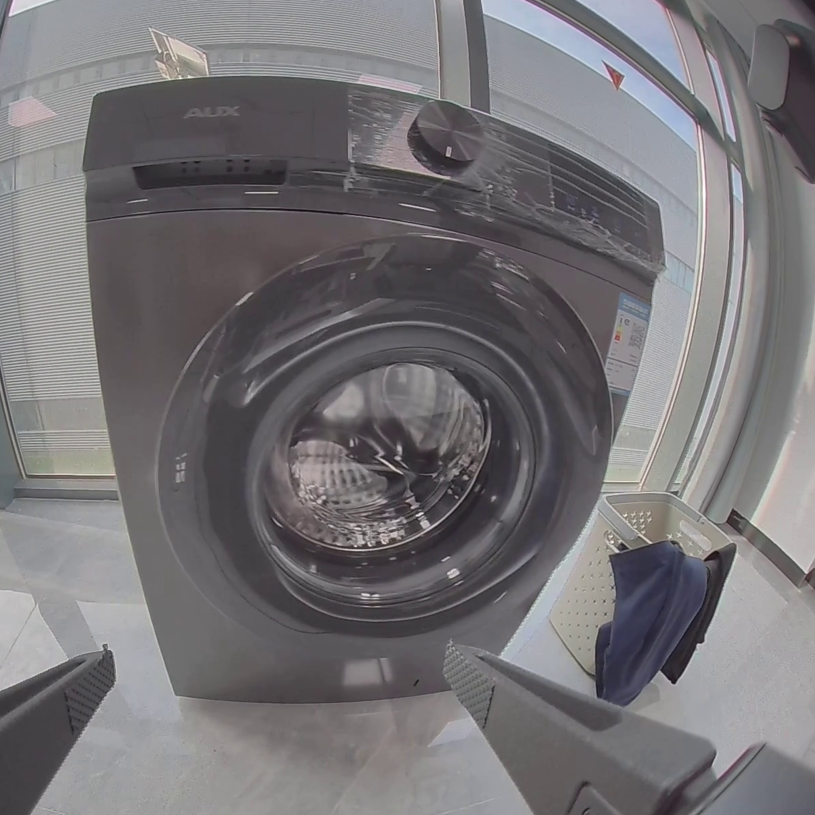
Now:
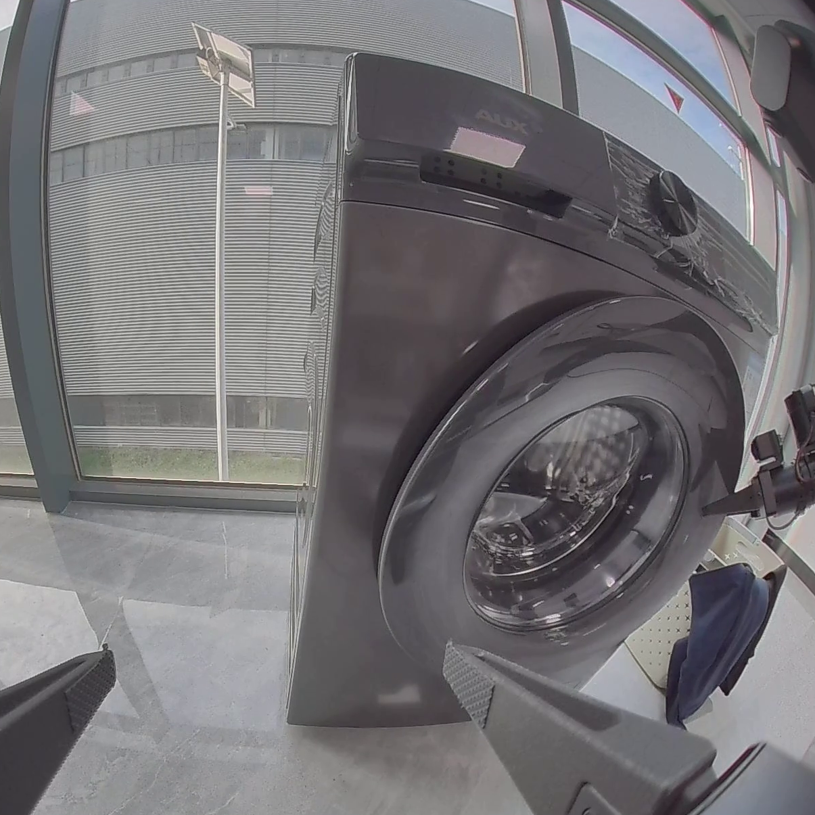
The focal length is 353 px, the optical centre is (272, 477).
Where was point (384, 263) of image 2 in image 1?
[124, 269]
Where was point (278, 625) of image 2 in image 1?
hidden
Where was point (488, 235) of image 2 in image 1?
[211, 225]
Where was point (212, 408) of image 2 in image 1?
hidden
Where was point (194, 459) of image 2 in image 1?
hidden
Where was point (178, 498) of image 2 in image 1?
[113, 492]
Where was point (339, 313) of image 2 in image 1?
[98, 316]
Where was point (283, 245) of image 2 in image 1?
hidden
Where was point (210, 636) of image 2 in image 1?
[122, 617]
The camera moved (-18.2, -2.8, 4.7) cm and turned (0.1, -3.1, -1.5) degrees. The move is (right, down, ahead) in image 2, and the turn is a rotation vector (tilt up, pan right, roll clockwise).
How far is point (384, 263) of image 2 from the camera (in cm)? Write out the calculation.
Match in image 1: (124, 269)
Lens distortion: too large to triangulate
Depth ≈ 21.5 cm
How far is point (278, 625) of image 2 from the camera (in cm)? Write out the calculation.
Match in image 1: hidden, so can't triangulate
Depth ≈ 75.6 cm
